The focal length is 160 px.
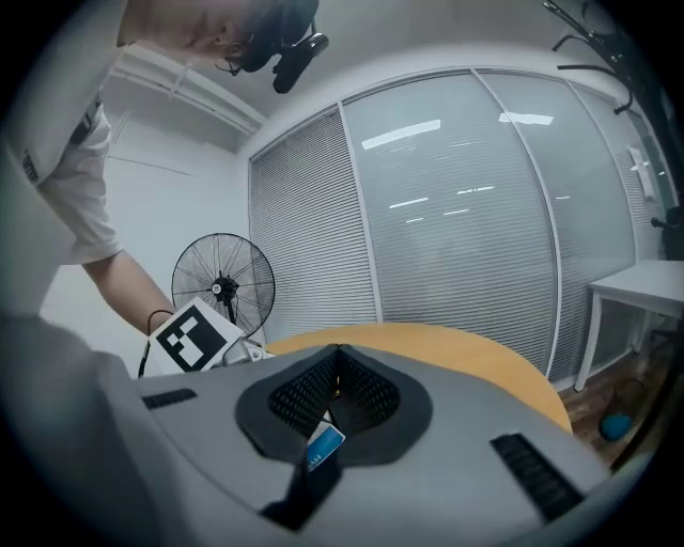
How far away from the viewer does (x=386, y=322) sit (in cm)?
91.0

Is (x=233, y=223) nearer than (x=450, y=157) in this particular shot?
No

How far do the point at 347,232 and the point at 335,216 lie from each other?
0.14 meters

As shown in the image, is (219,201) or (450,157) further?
(219,201)

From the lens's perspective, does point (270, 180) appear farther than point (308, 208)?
Yes

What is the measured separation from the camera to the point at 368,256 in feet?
3.08

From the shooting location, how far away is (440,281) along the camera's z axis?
78.0 centimetres

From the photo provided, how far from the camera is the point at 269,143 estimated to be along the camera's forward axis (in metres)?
1.24

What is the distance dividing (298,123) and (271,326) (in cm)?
181.6

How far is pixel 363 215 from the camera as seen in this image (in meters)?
0.93

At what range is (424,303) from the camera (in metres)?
0.82

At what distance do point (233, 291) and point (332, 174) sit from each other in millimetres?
1077

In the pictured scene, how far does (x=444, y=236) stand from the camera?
762 mm

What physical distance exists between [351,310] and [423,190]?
83.4 centimetres

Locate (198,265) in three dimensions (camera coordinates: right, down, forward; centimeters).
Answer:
(-99.5, -2.7, 90.2)

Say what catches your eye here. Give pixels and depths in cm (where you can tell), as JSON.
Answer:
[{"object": "bandage box", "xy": [326, 443]}, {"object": "fan", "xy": [222, 286], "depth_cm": 93.3}]

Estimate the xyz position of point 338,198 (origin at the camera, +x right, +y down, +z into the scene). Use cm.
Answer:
(-2.1, -46.9, 100.8)

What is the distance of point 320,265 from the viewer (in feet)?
3.56
